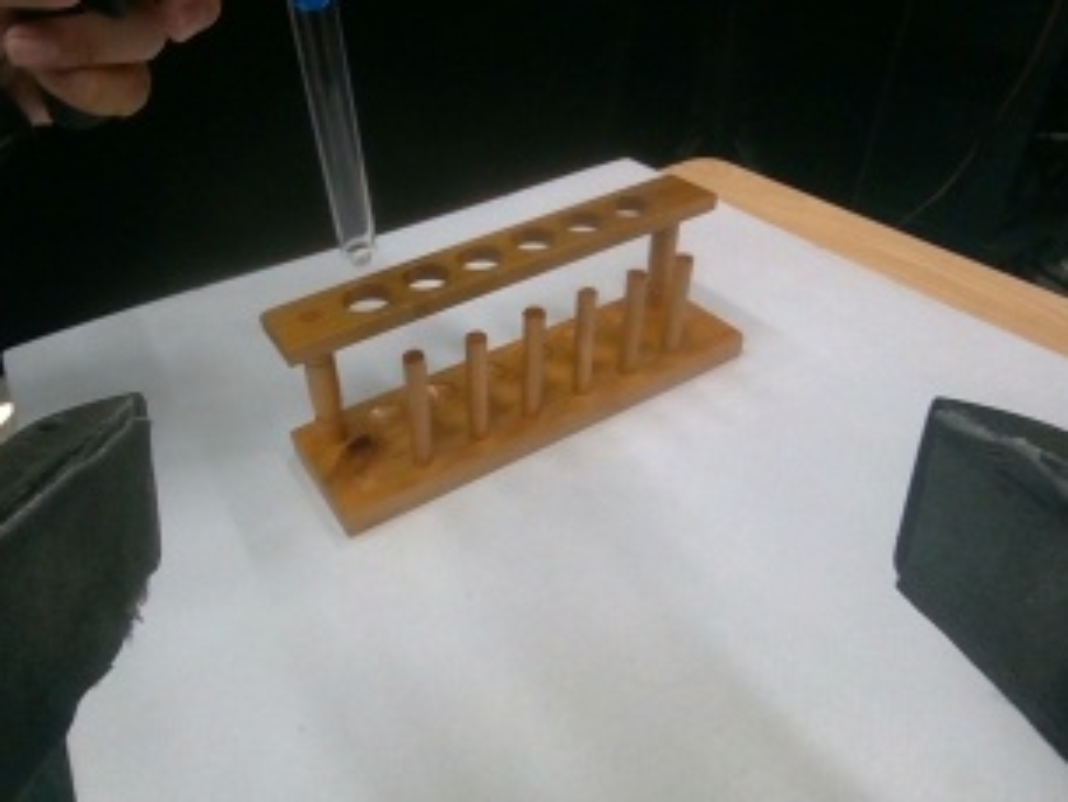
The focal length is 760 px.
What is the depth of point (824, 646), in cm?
27.9
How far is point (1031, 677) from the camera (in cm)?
7.0
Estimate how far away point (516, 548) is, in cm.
32.7
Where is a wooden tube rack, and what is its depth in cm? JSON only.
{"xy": [393, 450], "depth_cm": 36.1}
